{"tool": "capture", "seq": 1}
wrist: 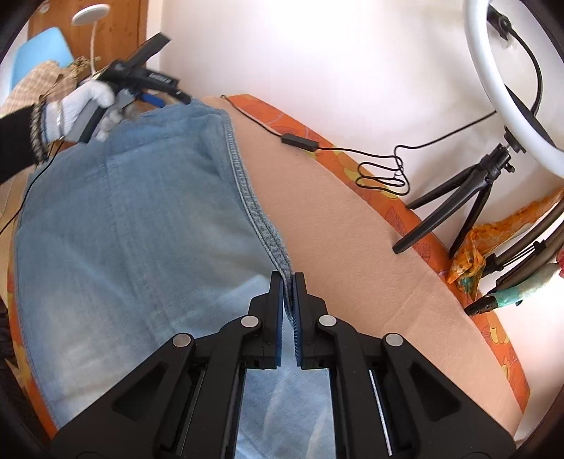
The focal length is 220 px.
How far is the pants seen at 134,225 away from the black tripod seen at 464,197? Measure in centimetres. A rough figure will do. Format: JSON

{"estimate_cm": 38}

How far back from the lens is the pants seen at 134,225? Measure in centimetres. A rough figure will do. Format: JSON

{"estimate_cm": 20}

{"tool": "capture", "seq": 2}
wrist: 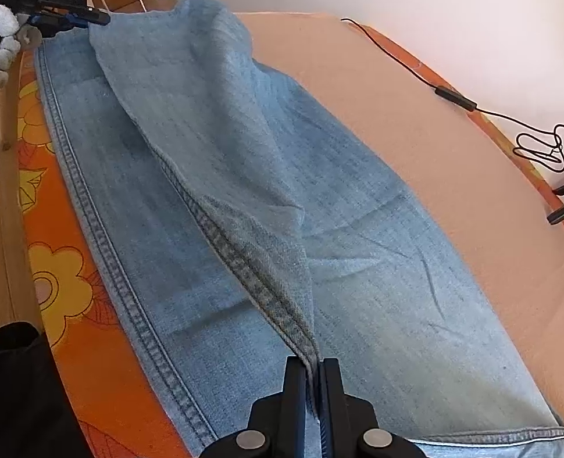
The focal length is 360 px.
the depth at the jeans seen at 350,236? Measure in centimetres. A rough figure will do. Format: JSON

{"estimate_cm": 24}

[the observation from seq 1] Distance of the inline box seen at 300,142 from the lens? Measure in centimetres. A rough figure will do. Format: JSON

{"estimate_cm": 35}

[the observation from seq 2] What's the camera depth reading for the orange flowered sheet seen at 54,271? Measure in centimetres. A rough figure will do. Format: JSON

{"estimate_cm": 18}

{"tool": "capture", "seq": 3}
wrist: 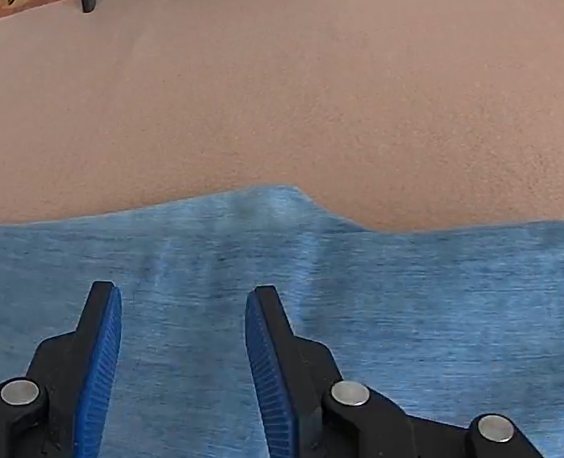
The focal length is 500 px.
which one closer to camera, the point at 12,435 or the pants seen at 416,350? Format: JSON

{"estimate": "point at 12,435"}

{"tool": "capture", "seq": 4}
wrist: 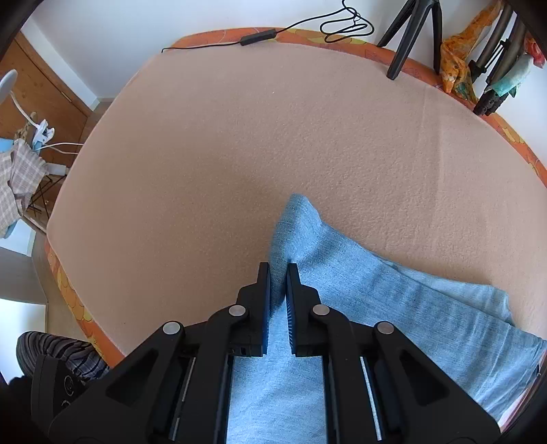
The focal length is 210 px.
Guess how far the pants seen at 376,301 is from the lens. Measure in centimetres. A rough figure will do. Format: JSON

{"estimate_cm": 14}

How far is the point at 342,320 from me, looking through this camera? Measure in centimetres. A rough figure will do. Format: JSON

{"estimate_cm": 7}

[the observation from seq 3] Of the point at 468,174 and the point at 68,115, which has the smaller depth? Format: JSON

{"estimate": "point at 468,174"}

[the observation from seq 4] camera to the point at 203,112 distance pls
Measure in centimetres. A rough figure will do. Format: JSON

{"estimate_cm": 24}

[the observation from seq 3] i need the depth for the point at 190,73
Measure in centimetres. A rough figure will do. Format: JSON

{"estimate_cm": 34}

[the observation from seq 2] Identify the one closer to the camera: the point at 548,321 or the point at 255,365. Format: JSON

{"estimate": "point at 255,365"}

